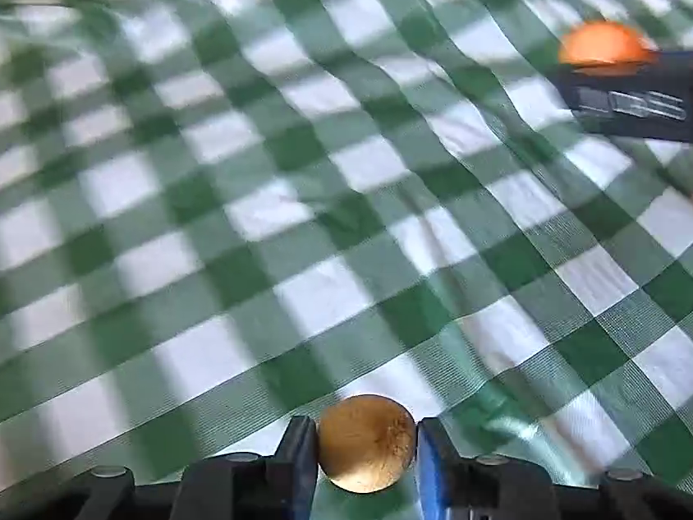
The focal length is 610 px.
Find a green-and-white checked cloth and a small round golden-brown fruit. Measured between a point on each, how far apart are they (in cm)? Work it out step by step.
Green-and-white checked cloth: pixel (147, 122), depth ≈ 32.6 cm
Small round golden-brown fruit: pixel (366, 434), depth ≈ 13.4 cm
Gap in the image plane ≈ 17.9 cm
Depth gap = 32.6 − 13.4 = 19.2 cm
Total distance = √(gap in the image plane² + depth gap²) = √(17.9² + 19.2²) = 26.2 cm
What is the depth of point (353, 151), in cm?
31.7
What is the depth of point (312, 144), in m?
0.318
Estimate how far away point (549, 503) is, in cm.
8.5
